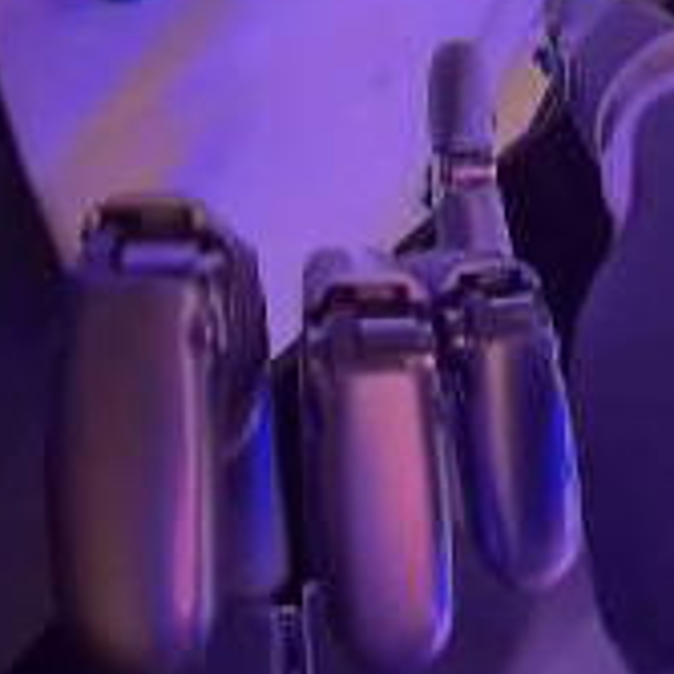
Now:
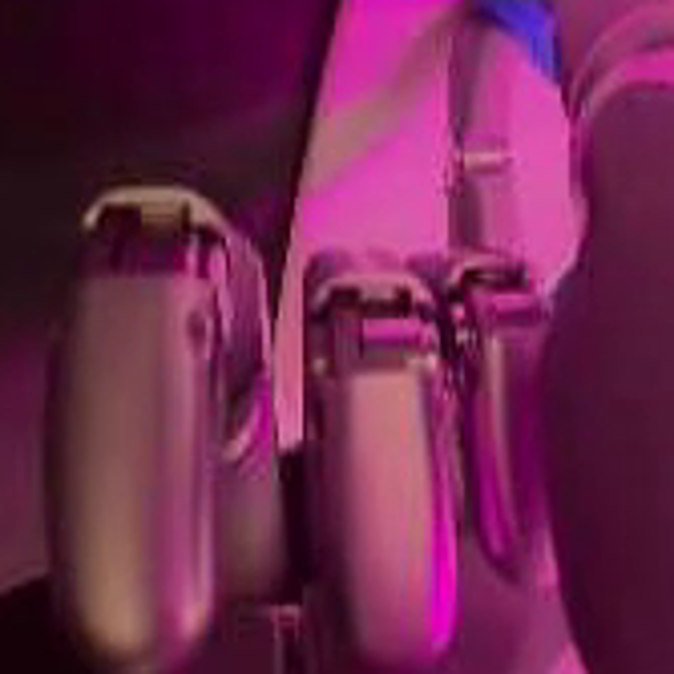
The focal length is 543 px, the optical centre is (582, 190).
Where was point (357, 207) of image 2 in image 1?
[94, 121]
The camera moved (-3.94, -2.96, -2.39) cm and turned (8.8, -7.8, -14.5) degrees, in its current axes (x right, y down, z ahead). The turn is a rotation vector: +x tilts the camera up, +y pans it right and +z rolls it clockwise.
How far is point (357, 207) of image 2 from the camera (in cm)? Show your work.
Same point in image 1: (94, 121)
Lens distortion: too large to triangulate
Depth by eye ≈ 14.7 cm
